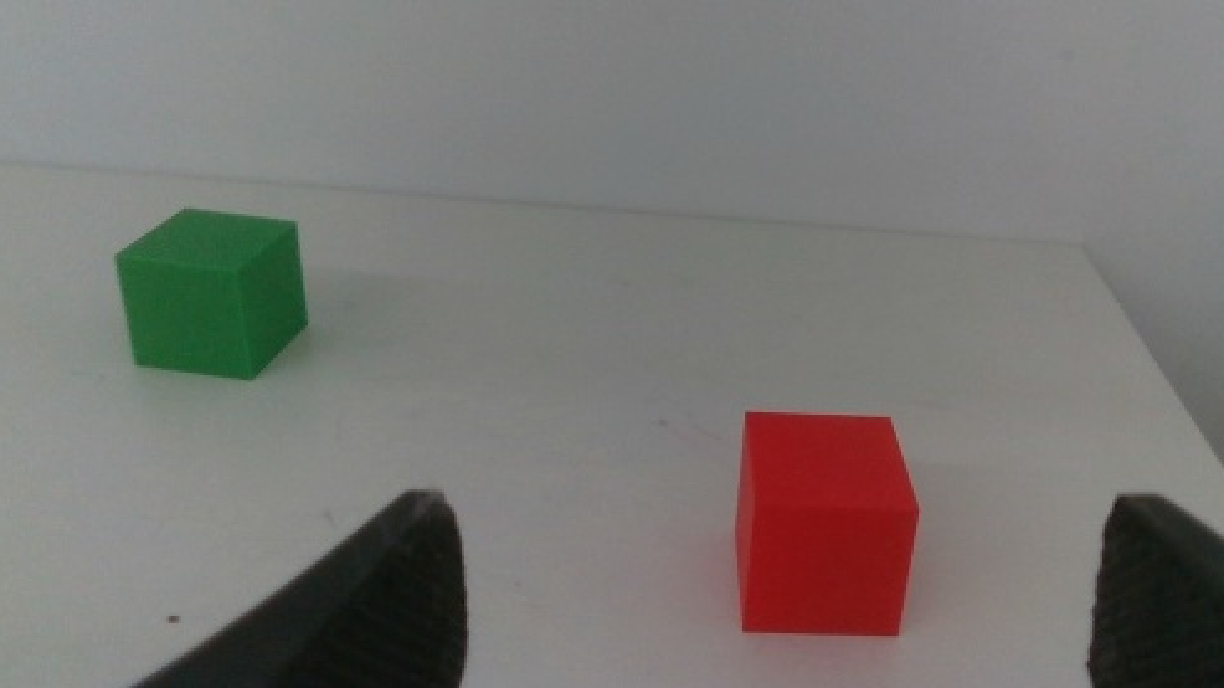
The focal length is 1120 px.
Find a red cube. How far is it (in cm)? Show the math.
Location: (820, 522)
Opposite edges: (828, 416), (828, 634)
Apparent size = 634 - 416 = 218 px
Real size: about 7.0 cm
Depth = focal length * real size / apparent size = 1120 * 7.0 / 218 = 36.0 cm
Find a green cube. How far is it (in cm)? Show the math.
Location: (209, 289)
Opposite edges: (211, 212), (211, 373)
Apparent size = 373 - 212 = 161 px
Real size: about 7.1 cm
Depth = focal length * real size / apparent size = 1120 * 7.1 / 161 = 49.4 cm
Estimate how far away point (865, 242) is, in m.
0.659
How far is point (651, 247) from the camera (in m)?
0.627
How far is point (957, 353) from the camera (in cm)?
54.5
